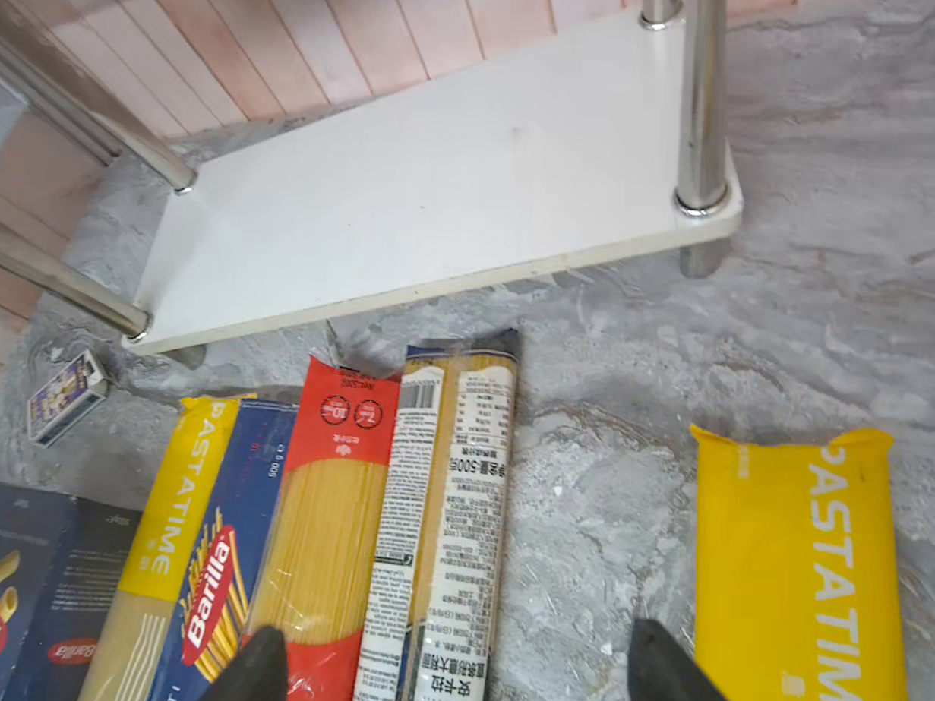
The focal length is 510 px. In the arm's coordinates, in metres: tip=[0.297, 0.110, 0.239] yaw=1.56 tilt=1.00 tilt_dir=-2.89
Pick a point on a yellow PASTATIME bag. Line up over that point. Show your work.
Yellow PASTATIME bag: at (801, 652)
Going straight down, the gripper lands at: (602, 645)
Error right in the picture ≈ 0.092 m
Error up in the picture ≈ -0.004 m
Picture right, in the arm's axes = (cos(yaw), sin(yaw)) = (cos(1.56), sin(1.56)) = (0.011, 1.000)
Picture up, in the arm's axes = (-sin(yaw), cos(yaw)) = (-1.000, 0.011)
Move = error right × picture right + error up × picture up = 0.092 × (0.011, 1.000) + (-0.004) × (-1.000, 0.011) = (0.005, 0.092) m
Goal = tip + move = (0.297, 0.110) + (0.005, 0.092) = (0.302, 0.202) m
Distance to move = √(0.005² + 0.092²) = 0.092 m
Lined up before the move (within 0.02 m)? 0.092 ≥ 0.02, so no
